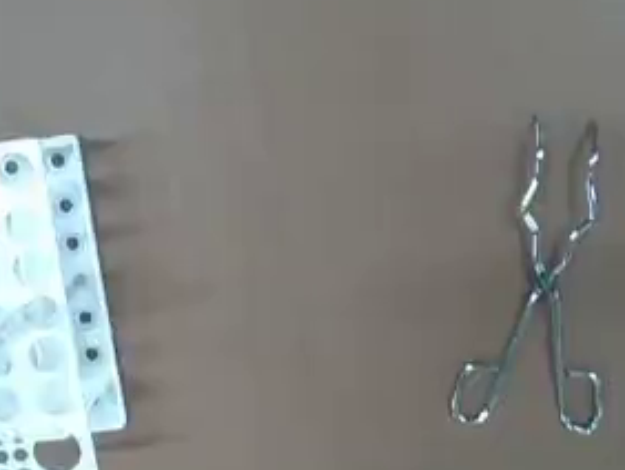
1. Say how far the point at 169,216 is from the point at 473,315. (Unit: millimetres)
~233 millimetres
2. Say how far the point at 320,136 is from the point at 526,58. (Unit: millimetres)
~153 millimetres
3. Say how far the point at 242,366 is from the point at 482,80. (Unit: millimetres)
~269 millimetres
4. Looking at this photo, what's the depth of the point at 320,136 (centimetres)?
~61.3 centimetres
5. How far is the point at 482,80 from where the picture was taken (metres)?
~0.609 metres
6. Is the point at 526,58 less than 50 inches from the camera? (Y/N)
Y
